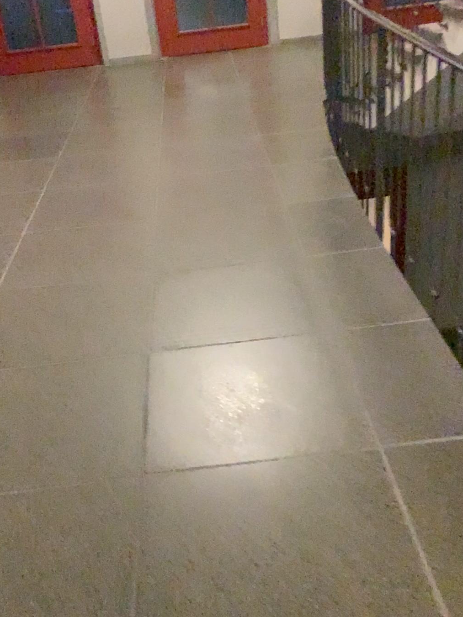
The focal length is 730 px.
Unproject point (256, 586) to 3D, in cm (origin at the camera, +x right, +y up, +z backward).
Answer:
(6, -65, -168)

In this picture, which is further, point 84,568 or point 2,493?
point 2,493

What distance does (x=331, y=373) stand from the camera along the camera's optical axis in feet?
7.93

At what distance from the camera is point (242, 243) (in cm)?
345

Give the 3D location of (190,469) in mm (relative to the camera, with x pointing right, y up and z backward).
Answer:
(-116, -459, -2062)

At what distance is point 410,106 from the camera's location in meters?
2.72

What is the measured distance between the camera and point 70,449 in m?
2.20

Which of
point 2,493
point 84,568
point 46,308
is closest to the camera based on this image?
point 84,568

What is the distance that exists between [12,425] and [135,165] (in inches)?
106

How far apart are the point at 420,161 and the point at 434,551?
152cm

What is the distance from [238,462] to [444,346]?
0.88m

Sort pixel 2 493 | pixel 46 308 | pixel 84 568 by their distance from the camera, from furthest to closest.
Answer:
pixel 46 308 > pixel 2 493 > pixel 84 568

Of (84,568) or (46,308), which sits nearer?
(84,568)

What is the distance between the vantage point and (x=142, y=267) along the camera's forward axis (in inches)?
130

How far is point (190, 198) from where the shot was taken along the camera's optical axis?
4.06 metres

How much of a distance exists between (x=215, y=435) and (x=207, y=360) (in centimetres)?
42

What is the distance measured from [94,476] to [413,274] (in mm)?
1500

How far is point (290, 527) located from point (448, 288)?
108cm

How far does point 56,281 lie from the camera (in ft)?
10.7

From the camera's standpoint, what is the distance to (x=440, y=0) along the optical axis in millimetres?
4087

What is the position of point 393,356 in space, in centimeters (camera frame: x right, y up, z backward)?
(55, -16, -246)

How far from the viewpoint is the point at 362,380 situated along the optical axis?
236 centimetres
